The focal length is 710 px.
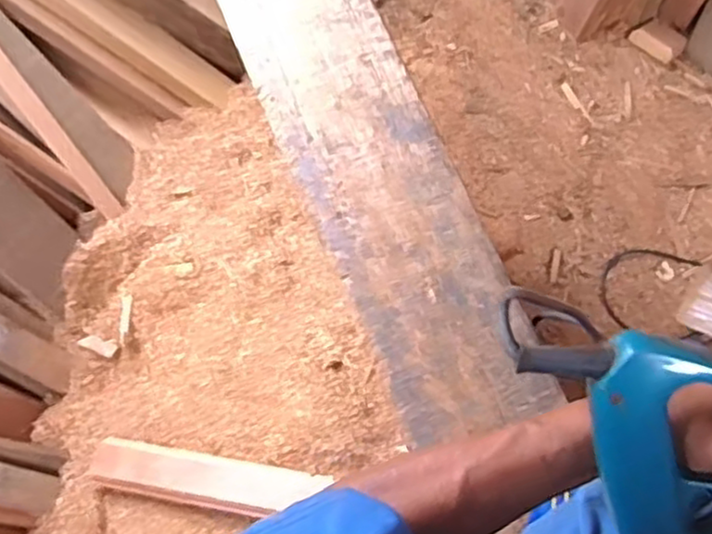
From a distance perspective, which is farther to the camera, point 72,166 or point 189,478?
point 72,166

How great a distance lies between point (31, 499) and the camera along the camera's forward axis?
99.1cm

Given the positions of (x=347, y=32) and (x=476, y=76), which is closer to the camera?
(x=347, y=32)

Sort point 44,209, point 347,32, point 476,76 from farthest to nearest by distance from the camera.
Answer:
point 476,76
point 44,209
point 347,32

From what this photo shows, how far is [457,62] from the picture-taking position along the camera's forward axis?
4.949 feet

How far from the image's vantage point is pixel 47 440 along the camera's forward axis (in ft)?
3.580

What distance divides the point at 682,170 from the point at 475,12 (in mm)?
561

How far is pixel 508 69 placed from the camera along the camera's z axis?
1500 mm

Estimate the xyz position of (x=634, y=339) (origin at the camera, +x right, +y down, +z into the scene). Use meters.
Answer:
(0.148, 0.038, 0.354)

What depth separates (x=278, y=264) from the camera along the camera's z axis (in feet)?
3.760

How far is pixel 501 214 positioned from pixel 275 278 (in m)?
0.518

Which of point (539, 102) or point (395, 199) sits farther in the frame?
point (539, 102)

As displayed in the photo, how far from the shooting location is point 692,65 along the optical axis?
1.477 m

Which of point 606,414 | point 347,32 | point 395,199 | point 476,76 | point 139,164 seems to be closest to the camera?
point 606,414

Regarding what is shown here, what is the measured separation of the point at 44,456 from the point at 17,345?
0.173 metres

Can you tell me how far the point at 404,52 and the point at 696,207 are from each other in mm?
683

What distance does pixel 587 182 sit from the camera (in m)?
1.405

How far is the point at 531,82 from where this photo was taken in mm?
1491

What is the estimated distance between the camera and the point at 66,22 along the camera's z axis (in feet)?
4.336

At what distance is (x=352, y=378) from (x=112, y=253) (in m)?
0.468

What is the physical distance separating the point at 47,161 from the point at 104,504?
533mm

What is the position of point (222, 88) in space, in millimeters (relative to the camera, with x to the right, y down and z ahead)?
(-243, -340, 1468)

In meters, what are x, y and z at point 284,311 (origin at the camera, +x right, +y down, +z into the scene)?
(-0.098, 0.068, 1.089)
